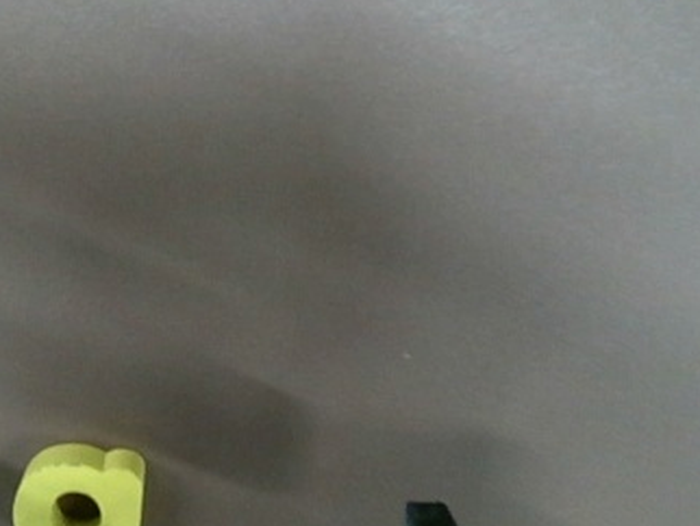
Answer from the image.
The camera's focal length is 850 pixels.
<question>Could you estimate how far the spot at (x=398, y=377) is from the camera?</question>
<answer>Looks like 0.17 m.</answer>
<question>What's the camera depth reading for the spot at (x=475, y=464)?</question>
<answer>0.18 m, roughly.</answer>
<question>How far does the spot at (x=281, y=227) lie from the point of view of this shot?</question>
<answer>About 0.16 m from the camera.</answer>
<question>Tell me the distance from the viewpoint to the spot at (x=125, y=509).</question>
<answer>Its depth is about 0.16 m.</answer>
